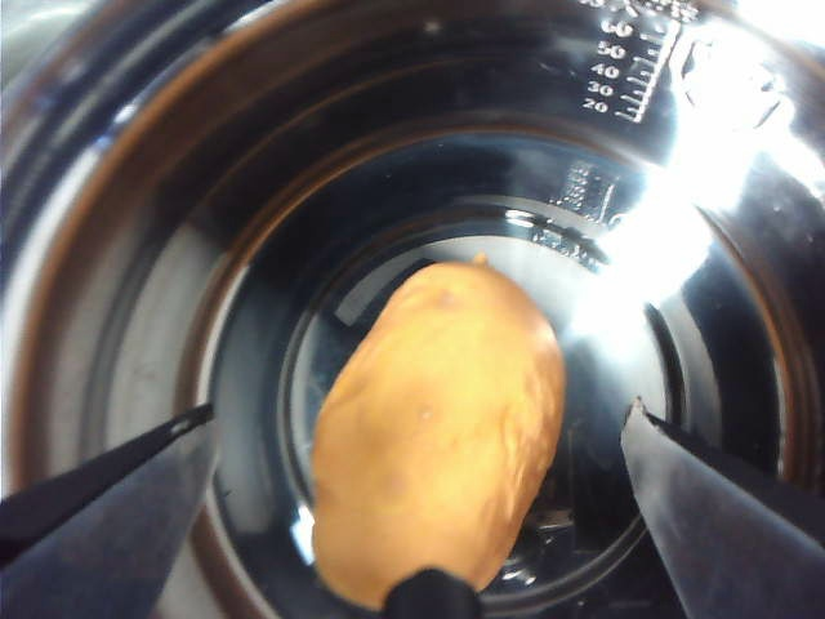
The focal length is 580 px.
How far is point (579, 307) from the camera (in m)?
0.197
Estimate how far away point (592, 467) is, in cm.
18.4
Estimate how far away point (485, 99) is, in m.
0.170
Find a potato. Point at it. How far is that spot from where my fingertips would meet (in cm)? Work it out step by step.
Where the fingertips would meet: at (422, 420), depth: about 13.4 cm
Potato: at (438, 426), depth: about 13.3 cm
Forward = object depth - fingertip depth = 13.3 - 13.4 = -0.1 cm
Right of the fingertips: about 0.4 cm
Down from the fingertips: about 0.1 cm
Distance = sqrt(forward^2 + right^2 + down^2) = sqrt((-0.1)^2 + 0.4^2 + 0.1^2) = 0.4 cm
